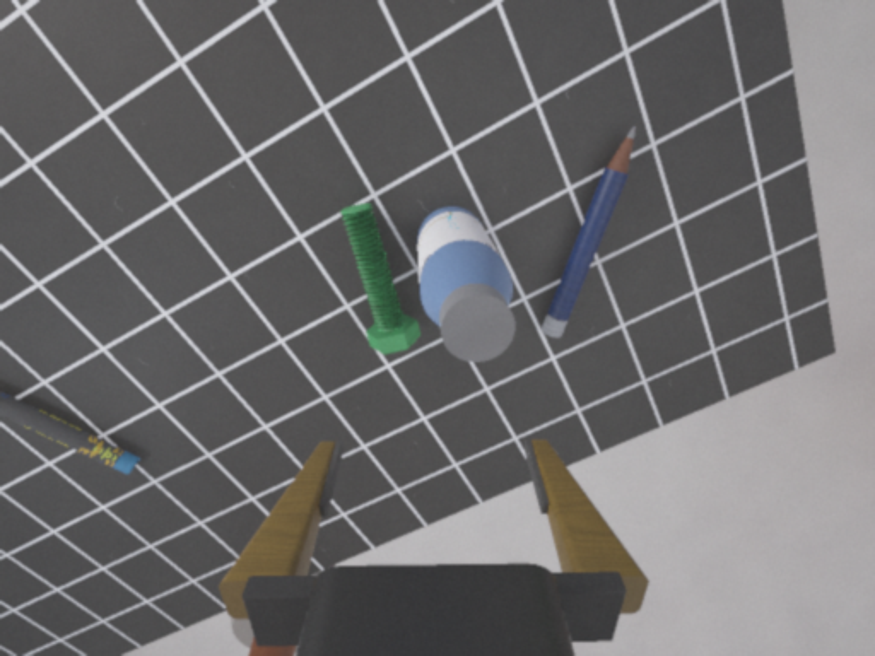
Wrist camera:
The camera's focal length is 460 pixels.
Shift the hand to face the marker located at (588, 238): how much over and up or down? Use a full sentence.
The horizontal and vertical correction to target the marker located at (588, 238) is 0.100m to the right and 0.039m up.

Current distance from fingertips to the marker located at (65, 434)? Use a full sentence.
From the end effector fingertips to the marker located at (65, 434) it is 0.323m.

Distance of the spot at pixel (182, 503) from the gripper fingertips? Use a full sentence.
The gap between the jaw tips and the spot at pixel (182, 503) is about 0.323m.

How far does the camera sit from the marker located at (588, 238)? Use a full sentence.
In this image, the depth of the marker located at (588, 238) is roughly 0.296m.

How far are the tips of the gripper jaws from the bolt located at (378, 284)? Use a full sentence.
The straight-line distance between the gripper tips and the bolt located at (378, 284) is 0.140m.

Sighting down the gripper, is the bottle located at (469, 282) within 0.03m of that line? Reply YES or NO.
NO

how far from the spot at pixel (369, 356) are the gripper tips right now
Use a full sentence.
The spot at pixel (369, 356) lies roughly 0.172m from the fingertips.

